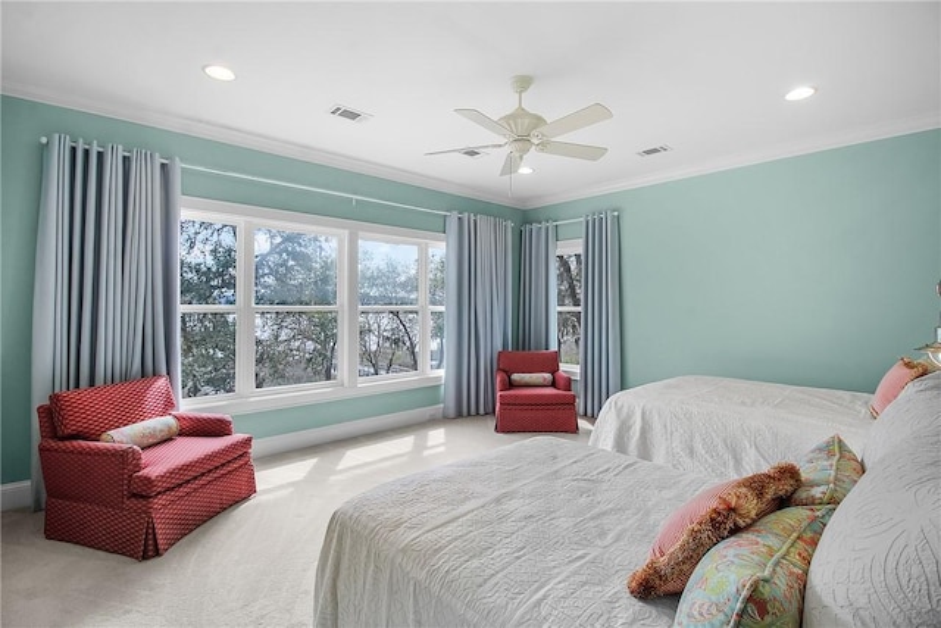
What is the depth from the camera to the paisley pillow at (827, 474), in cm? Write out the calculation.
Edge pixels: (799, 470), (863, 470)
Actual span across the view ≈ 17.7 cm
Span in pixels = 863 − 799 = 64 px
Focal length ≈ 460 px
Distance from the camera = focal length × actual span ÷ span in pixels = 460 × 17.7 ÷ 64 = 127.2 cm
